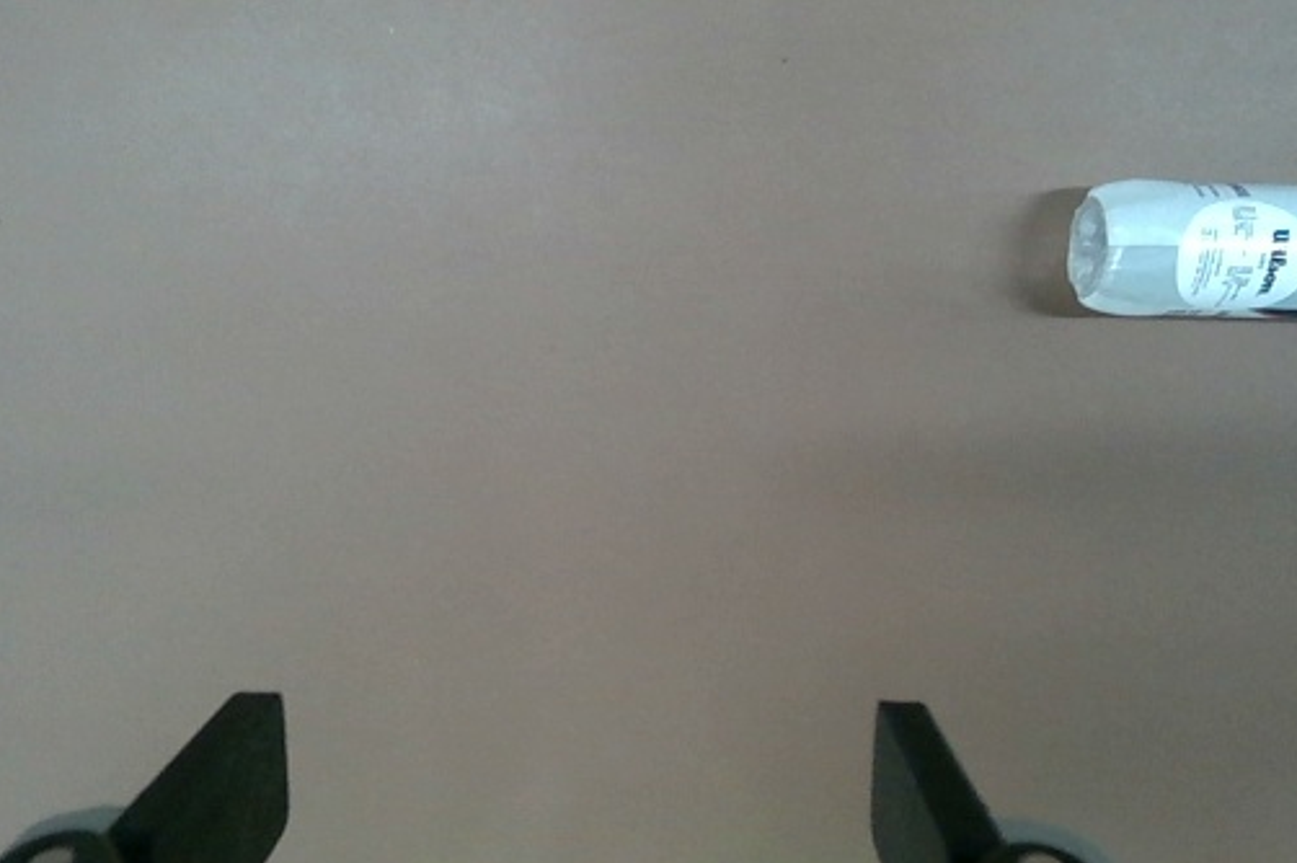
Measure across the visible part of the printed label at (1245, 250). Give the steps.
True size ≈ 5.8 cm
Edges: (1245, 200), (1245, 308)
Size in pixels = 308 - 200 = 108 px
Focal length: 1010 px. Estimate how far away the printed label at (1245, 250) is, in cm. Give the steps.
Distance = focal length × true size / size in pixels = 1010 × 5.8 / 108 = 54.2 cm
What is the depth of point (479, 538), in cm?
65.8
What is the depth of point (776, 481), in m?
0.638
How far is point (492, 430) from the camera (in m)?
0.644
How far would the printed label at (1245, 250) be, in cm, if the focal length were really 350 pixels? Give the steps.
Distance = focal length × true size / size in pixels = 350 × 5.8 / 108 = 18.8 cm
